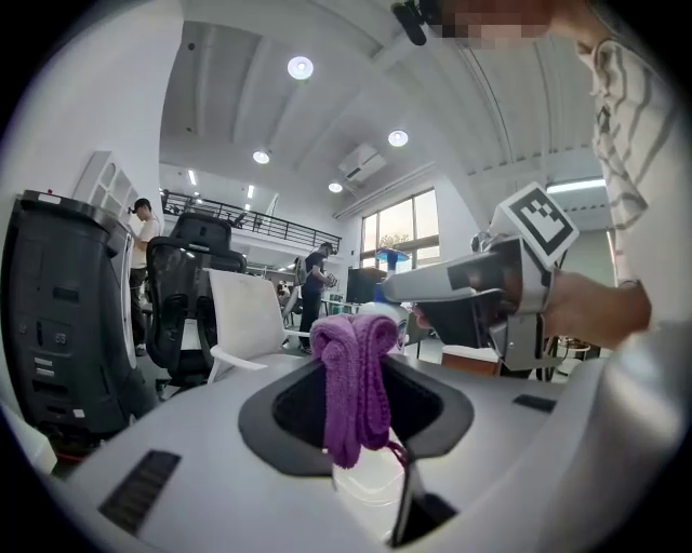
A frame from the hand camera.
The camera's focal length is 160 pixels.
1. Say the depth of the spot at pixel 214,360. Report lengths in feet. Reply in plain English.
Its depth is about 1.6 feet.
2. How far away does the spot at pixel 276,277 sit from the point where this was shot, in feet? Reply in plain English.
Approximately 19.1 feet.
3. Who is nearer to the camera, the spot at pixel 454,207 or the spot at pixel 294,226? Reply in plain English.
The spot at pixel 454,207 is nearer.
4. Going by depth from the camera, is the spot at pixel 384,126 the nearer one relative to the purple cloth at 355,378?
No.
